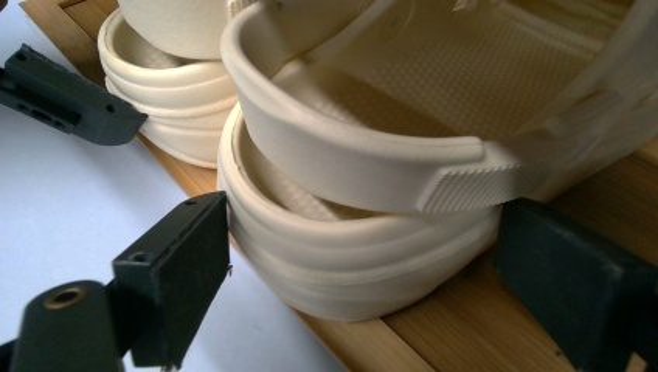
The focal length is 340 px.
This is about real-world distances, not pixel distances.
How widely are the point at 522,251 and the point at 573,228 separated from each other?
14 millimetres

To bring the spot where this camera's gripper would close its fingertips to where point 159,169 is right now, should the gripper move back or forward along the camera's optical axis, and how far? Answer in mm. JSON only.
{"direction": "forward", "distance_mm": 55}

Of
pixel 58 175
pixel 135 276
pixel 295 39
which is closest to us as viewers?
pixel 135 276

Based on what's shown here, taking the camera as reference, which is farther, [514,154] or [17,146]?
[17,146]

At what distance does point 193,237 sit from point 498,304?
4.29 inches

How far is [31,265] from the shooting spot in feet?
0.461

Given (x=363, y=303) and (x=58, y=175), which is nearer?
(x=363, y=303)

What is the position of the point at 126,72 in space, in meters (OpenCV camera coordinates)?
(-0.074, -0.042, 0.123)

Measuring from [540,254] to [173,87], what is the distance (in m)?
0.127

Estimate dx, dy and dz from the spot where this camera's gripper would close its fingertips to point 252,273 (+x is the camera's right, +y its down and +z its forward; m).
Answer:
(-0.040, 0.029, 0.024)

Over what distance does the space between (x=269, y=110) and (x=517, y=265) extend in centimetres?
7.2

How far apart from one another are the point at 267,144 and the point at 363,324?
77 mm

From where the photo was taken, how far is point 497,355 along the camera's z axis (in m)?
0.113

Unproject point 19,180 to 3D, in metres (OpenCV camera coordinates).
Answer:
(-0.154, -0.003, 0.166)

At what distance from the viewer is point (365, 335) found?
4.54 inches

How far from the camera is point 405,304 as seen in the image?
116mm

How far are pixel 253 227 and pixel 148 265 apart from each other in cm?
2.8

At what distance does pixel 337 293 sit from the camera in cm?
8.6

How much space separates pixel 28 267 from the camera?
14.0 centimetres

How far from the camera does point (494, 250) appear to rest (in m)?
0.129

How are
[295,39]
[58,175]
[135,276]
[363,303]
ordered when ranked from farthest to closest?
[58,175] > [295,39] > [363,303] > [135,276]

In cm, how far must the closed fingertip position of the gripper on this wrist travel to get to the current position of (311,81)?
4.9

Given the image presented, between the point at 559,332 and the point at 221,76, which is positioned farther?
the point at 221,76

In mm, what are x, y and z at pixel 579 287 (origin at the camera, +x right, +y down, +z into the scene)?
(50, 20, 67)

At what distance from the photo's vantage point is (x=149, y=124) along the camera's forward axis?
0.138 metres

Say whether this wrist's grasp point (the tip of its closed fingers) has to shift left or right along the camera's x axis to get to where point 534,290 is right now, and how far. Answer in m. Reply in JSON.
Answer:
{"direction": "right", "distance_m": 0.040}

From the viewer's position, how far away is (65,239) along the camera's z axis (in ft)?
0.483
